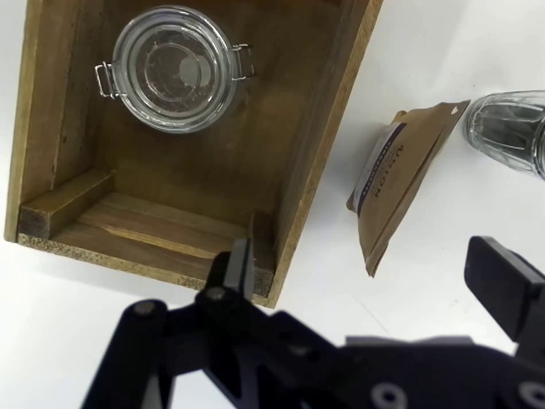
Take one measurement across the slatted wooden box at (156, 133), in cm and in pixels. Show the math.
Physical size: about 22.0 cm
Endpoints: (16, 120), (329, 151)
Size in pixels = sqrt((329 - 16)^2 + (151 - 120)^2) = 315 px
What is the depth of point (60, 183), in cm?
35.0
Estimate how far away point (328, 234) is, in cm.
46.3
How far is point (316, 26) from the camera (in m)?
0.388
